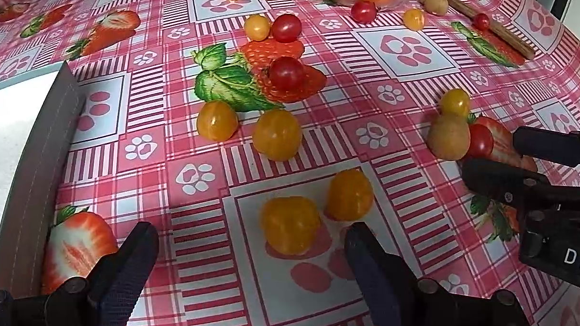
The span of the yellow tomato @ <290, 224> from edge to edge is 24 mm.
